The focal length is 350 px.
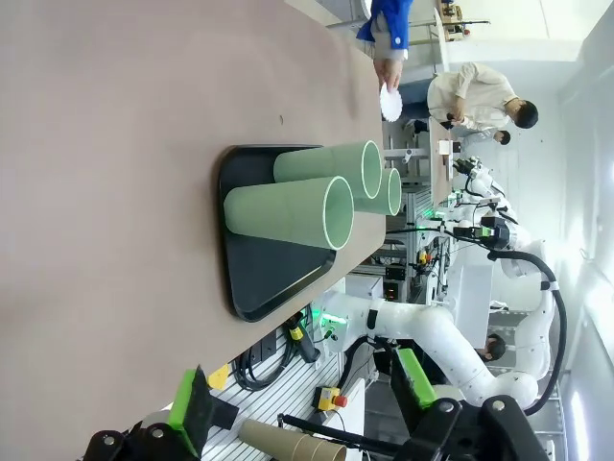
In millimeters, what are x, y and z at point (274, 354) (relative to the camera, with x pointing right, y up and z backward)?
(-85, -301, -846)

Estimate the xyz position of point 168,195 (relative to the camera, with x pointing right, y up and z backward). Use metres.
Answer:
(-0.161, 0.046, -0.378)

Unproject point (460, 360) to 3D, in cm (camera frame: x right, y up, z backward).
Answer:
(41.1, -33.8, -84.3)

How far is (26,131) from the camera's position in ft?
0.728

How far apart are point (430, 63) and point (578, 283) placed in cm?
341.2

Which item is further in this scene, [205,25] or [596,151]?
[596,151]

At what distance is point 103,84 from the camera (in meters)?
0.285

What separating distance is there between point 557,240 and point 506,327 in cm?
170.6

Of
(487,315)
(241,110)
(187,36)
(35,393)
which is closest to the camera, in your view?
(35,393)

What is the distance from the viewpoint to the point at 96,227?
0.299 m

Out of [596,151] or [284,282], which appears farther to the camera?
[596,151]

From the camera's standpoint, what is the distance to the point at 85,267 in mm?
290

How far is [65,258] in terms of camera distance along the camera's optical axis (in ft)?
0.886

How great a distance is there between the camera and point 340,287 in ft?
3.787

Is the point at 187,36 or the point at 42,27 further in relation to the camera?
the point at 187,36

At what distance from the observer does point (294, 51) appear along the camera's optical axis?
0.583m

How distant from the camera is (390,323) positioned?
95.9cm

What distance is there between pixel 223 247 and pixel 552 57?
402.1 cm

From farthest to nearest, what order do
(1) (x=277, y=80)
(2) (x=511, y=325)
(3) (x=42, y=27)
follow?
1. (2) (x=511, y=325)
2. (1) (x=277, y=80)
3. (3) (x=42, y=27)

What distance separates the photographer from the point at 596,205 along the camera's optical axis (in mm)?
3104

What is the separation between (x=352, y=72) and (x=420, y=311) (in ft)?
2.208

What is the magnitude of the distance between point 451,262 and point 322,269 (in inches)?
118.61

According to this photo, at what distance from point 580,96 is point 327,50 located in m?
4.326
